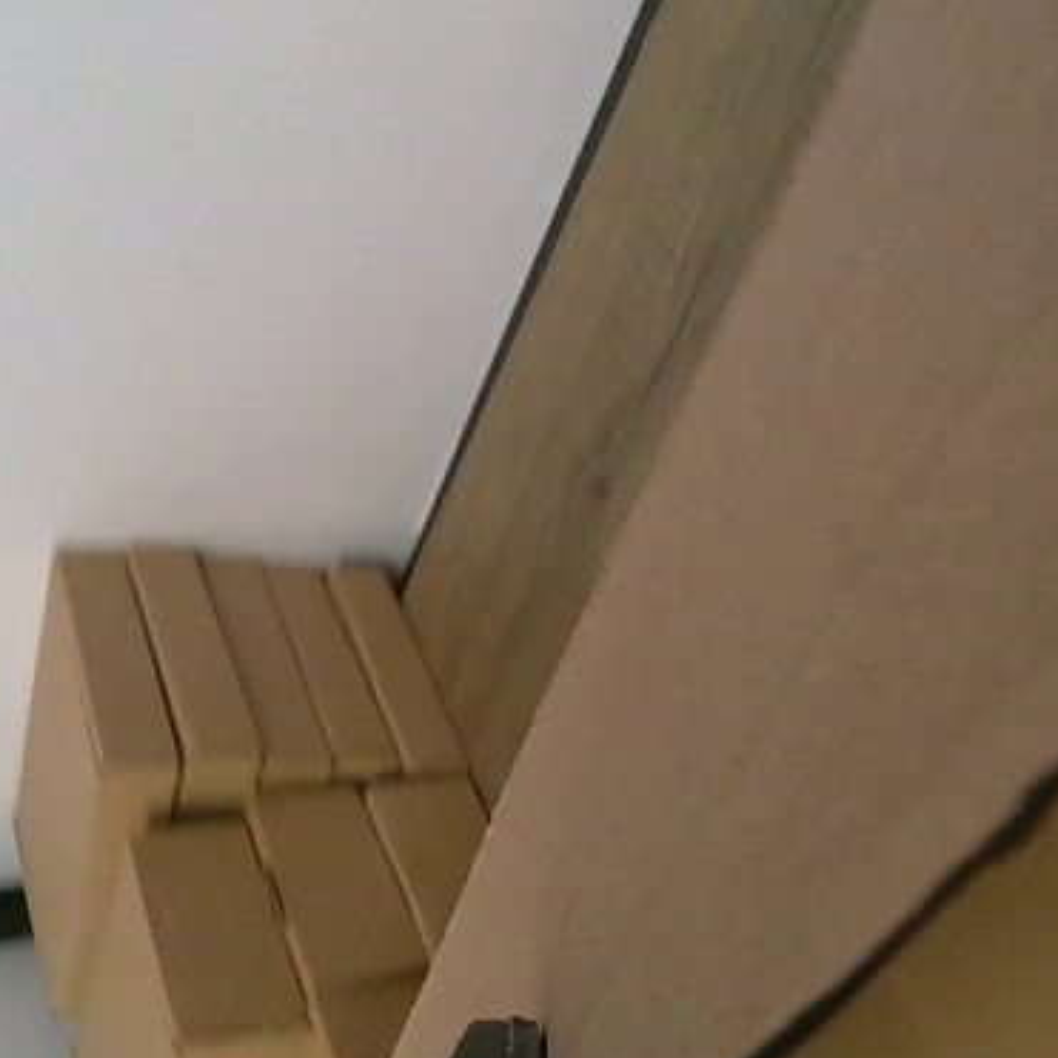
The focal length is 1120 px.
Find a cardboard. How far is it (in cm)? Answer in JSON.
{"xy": [101, 759], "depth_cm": 44.3}
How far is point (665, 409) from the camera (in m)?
0.402
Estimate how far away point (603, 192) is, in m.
0.429
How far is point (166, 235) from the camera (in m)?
0.427
